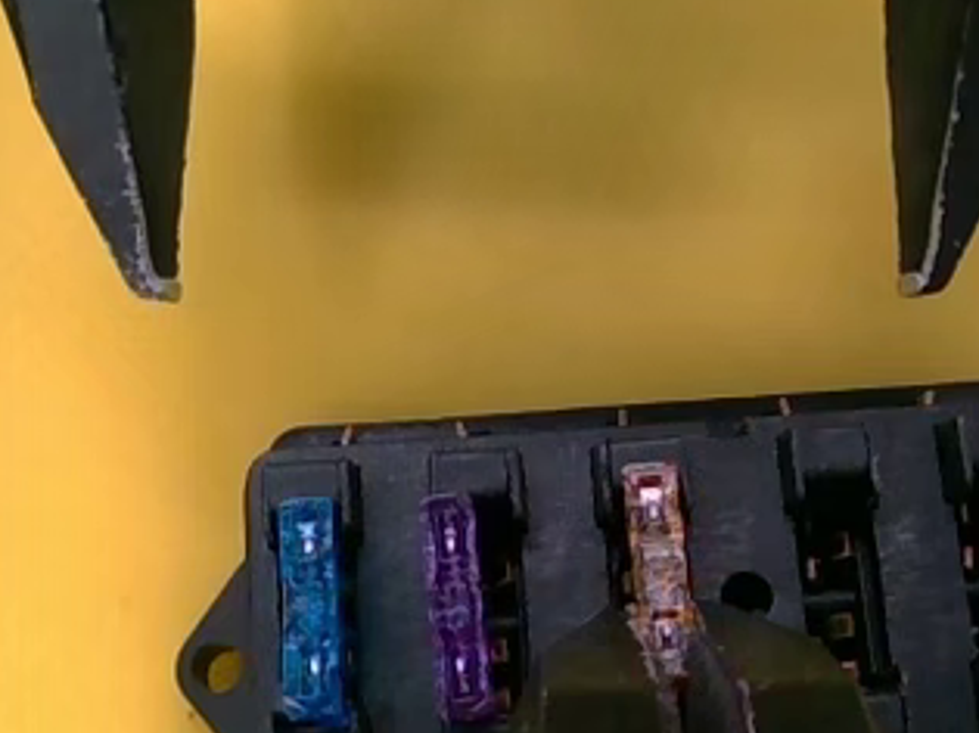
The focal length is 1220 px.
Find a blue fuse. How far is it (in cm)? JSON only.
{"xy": [312, 563], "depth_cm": 10.3}
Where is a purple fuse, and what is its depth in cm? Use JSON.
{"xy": [464, 663], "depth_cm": 10.1}
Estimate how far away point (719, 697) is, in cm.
8.5
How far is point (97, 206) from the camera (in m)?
0.11
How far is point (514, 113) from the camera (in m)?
0.15
